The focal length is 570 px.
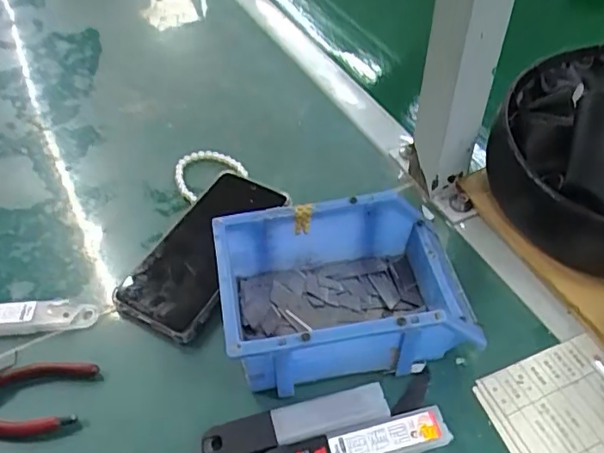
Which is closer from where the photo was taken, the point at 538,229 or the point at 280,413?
the point at 280,413

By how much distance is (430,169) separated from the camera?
0.52 meters

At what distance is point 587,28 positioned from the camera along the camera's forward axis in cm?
97.5

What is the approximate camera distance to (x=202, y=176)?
0.58m

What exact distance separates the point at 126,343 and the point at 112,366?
0.02 m

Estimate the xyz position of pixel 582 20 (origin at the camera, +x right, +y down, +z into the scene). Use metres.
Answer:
(0.474, -0.349, 0.963)

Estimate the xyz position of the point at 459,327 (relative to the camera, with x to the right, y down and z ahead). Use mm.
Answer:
(108, 70, 391)

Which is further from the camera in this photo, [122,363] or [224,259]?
[122,363]

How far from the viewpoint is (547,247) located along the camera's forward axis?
1.574 feet

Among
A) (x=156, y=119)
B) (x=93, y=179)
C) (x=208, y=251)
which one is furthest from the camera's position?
(x=156, y=119)

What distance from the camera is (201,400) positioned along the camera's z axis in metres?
0.41

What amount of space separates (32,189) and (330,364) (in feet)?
1.19

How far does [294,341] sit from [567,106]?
0.31 metres

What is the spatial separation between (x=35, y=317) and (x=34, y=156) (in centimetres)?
22.2

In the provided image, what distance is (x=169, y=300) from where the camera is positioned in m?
0.46

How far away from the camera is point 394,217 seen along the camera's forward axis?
460 mm

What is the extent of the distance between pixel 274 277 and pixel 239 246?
1.84 inches

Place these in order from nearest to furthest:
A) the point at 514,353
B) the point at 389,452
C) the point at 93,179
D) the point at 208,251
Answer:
the point at 389,452
the point at 514,353
the point at 208,251
the point at 93,179

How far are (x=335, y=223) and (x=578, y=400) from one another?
0.719 feet

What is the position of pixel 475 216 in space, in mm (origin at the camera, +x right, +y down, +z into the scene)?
(161, -10, 529)

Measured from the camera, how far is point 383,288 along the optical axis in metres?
0.47

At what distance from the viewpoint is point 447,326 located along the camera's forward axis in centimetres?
38.2

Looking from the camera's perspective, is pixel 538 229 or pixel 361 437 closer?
pixel 361 437
